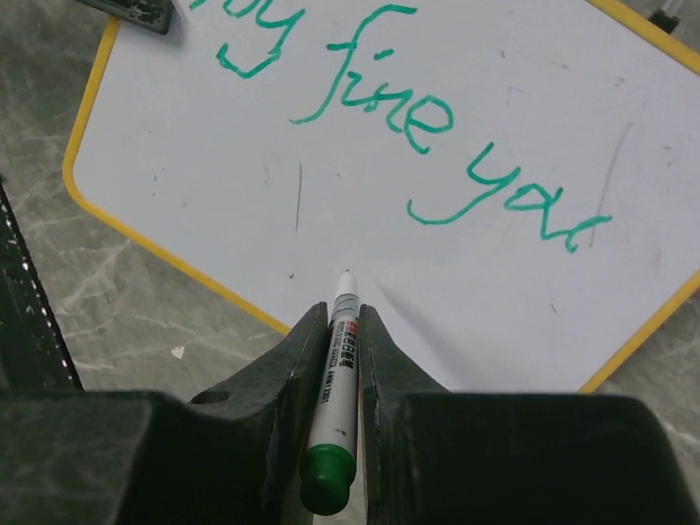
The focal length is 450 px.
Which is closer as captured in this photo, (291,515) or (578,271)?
(291,515)

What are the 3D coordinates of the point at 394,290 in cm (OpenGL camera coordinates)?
(2.3, -1.5, -23.1)

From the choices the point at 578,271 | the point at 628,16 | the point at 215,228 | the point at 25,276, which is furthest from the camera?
the point at 25,276

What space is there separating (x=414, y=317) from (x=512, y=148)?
0.315 feet

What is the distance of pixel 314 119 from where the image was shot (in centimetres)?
21.4

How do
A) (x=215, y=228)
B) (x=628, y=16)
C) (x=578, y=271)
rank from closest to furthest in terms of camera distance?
1. (x=628, y=16)
2. (x=578, y=271)
3. (x=215, y=228)

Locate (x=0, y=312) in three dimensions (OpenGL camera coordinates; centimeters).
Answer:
(-25.4, -3.6, -32.4)

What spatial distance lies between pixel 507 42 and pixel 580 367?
0.528 ft

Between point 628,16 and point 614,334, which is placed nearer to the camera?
point 628,16

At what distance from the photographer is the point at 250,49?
21.0 centimetres

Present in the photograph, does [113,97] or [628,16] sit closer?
[628,16]

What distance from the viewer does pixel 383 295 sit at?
0.764ft

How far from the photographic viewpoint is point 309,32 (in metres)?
0.203

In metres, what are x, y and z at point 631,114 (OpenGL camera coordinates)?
(0.122, 0.064, -0.188)

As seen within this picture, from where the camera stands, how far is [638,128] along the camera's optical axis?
189 mm

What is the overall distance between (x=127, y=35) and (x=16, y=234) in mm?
204

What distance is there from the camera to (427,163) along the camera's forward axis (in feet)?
0.690

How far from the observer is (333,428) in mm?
87

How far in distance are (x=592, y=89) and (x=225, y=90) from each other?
0.554 feet

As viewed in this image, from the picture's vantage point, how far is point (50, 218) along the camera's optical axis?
331 mm

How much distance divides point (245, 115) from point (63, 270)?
202mm

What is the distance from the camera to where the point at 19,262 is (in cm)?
32.9
